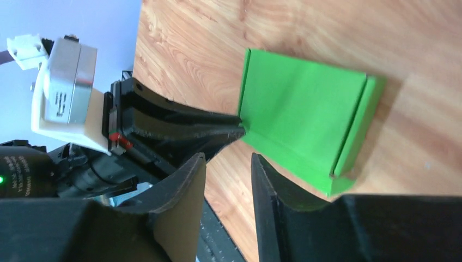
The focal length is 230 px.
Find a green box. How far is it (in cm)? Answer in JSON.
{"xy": [308, 101], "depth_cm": 19.7}
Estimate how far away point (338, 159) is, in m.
0.18
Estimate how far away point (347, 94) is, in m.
0.17
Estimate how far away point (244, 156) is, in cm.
30.8
